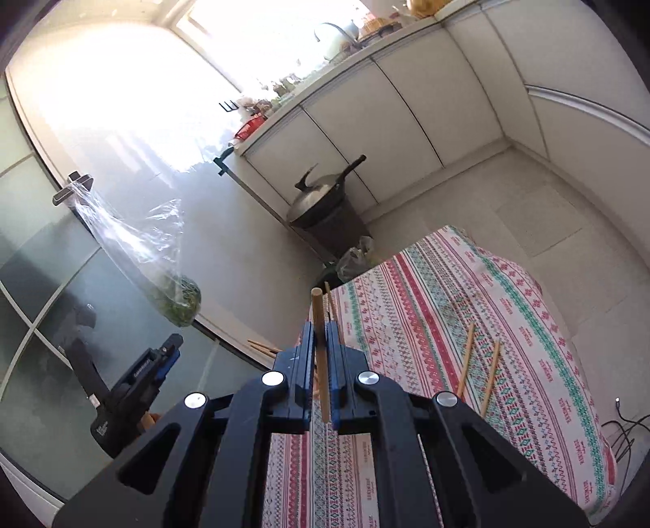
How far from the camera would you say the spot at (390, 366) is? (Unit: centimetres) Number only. 43.1
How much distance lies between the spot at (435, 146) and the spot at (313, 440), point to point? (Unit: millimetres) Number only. 1244
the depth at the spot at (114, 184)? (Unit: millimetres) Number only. 541
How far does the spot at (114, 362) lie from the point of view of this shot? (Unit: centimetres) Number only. 33.8
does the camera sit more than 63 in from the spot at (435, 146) nope
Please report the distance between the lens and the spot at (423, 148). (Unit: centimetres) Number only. 103.3
